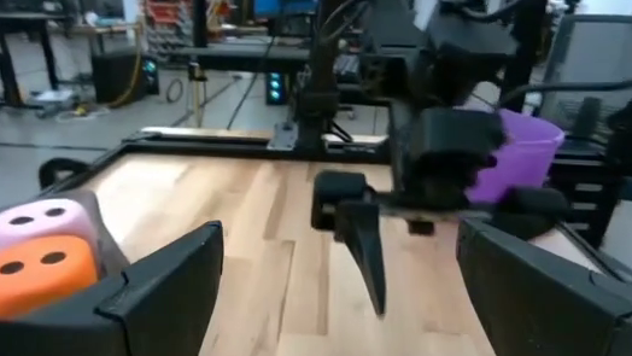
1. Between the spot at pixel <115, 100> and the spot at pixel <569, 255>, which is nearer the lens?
the spot at pixel <569, 255>
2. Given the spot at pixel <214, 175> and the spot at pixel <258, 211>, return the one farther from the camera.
My answer is the spot at pixel <214, 175>.
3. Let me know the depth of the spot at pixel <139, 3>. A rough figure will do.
I'd estimate 5106 millimetres.
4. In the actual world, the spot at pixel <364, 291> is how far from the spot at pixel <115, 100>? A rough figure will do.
Roughly 4673 millimetres in a straight line.
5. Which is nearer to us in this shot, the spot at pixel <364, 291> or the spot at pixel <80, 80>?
The nearer one is the spot at pixel <364, 291>.
